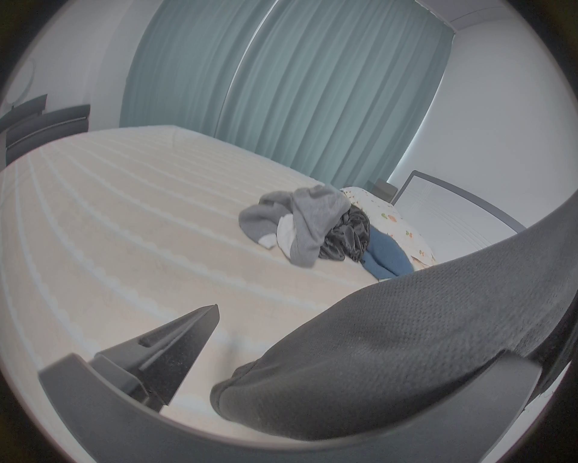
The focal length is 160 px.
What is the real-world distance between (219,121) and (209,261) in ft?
5.032

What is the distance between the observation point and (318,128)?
1.188m

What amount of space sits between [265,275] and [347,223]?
26.1 centimetres

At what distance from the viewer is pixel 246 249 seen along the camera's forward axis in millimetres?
270

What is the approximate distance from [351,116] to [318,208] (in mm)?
1317

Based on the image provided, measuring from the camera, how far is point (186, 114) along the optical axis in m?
1.149

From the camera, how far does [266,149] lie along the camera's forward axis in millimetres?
1322

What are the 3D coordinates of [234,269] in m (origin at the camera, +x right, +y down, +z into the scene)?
(-0.081, 0.057, 0.224)

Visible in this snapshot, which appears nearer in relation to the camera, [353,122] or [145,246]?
[145,246]

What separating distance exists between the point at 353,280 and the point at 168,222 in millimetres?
385

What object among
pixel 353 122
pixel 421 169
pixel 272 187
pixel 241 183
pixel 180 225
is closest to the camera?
pixel 180 225

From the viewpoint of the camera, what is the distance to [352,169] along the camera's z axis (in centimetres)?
138.5

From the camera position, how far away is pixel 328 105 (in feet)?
3.529

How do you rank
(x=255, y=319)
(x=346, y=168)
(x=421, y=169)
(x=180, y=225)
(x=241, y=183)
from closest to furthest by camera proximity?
1. (x=255, y=319)
2. (x=180, y=225)
3. (x=241, y=183)
4. (x=421, y=169)
5. (x=346, y=168)

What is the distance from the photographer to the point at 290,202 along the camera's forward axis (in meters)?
0.373

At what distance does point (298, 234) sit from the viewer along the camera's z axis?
0.926ft

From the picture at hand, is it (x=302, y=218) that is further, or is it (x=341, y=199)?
(x=341, y=199)

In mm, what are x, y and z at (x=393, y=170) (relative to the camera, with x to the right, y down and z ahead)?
(1046, -599, 1302)

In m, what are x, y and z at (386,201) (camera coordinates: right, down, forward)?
(0.846, -0.256, 1.193)

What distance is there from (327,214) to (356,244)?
0.465 ft

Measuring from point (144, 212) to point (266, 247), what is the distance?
0.795 feet

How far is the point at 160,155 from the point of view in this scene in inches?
16.62

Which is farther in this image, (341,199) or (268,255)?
(341,199)
